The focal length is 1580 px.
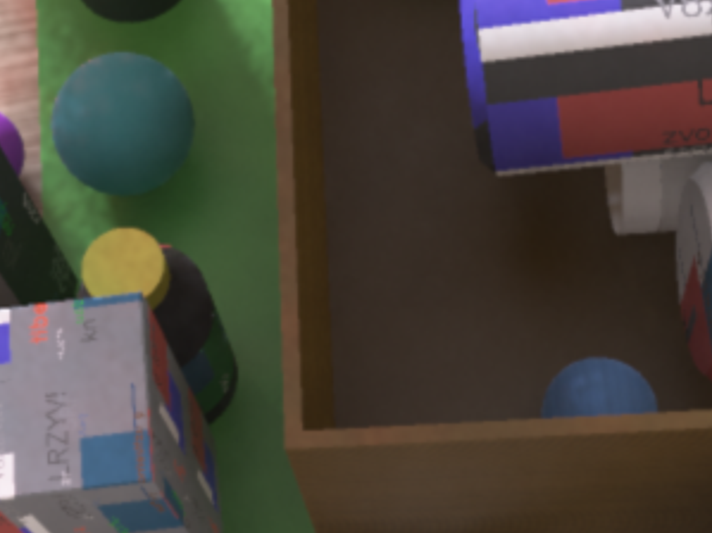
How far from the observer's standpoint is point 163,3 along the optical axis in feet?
2.423

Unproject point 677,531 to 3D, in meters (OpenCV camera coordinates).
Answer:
(0.118, 0.098, 0.600)

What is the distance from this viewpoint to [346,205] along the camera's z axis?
27.53 inches

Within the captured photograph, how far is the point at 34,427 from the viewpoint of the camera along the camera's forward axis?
49.1 centimetres

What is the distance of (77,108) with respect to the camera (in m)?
0.661

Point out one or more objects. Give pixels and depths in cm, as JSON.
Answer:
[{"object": "box", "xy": [44, 455], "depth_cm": 48.7}, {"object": "jar", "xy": [658, 46], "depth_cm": 56.8}]

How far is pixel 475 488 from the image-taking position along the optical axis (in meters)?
0.534

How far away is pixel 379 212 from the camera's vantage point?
27.44 inches

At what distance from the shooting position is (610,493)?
0.546m

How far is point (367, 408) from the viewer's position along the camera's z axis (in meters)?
0.663
